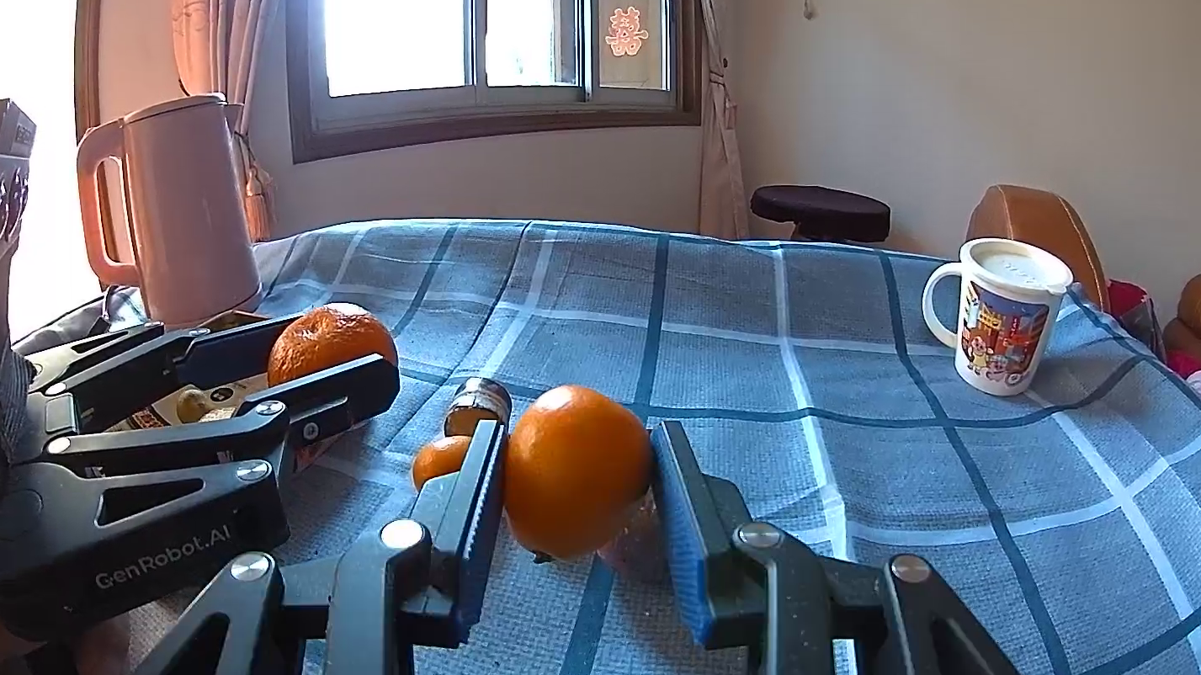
### Which border of the image, right or left, is farther from the pink kettle?
right

### To widen the gap between the smooth round orange at (580, 456) and the pink kettle, which way in the picture should the smooth round orange at (580, 456) be slid, right or left?
right

### In a camera frame with z pointing forward, is the z-offset from the smooth round orange at (580, 456) to the pink kettle positive or negative?
positive

### If a second camera were placed far out along the first camera's view direction, facing back at it, which object would it see as more distant, the pink kettle or the smooth round orange at (580, 456)?
the smooth round orange

